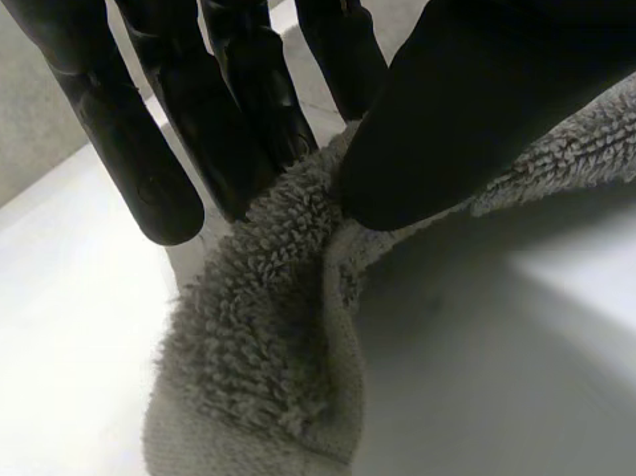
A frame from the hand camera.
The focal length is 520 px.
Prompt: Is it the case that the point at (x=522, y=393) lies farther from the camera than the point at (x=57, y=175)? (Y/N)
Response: N.

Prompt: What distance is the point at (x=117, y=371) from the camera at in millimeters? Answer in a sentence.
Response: It's about 201 mm away.

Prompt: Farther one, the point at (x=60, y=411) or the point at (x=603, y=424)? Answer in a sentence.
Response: The point at (x=60, y=411) is the farther one.

